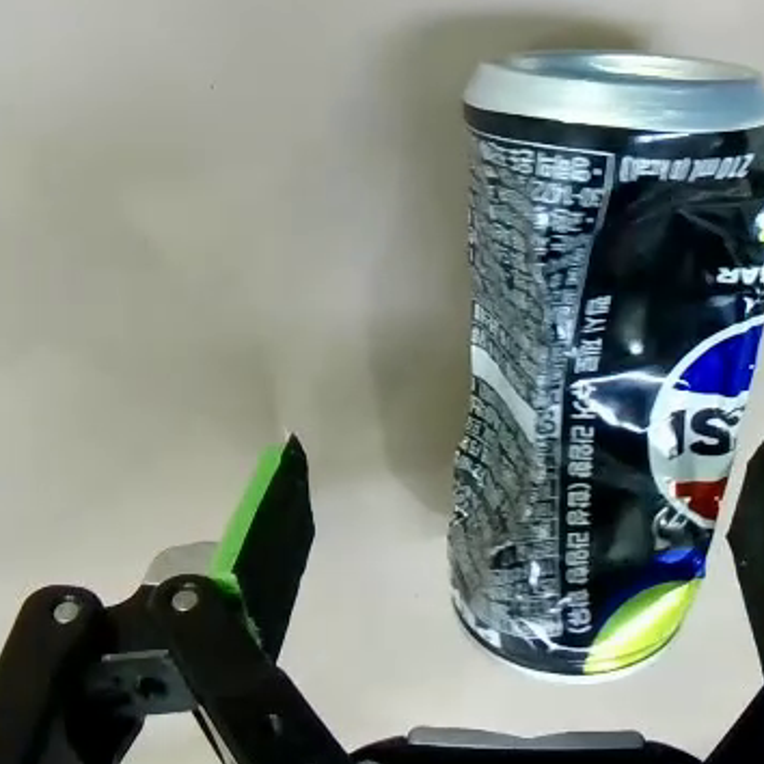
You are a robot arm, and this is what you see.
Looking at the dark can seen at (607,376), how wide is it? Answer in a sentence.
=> That'd be about 5.0 centimetres.
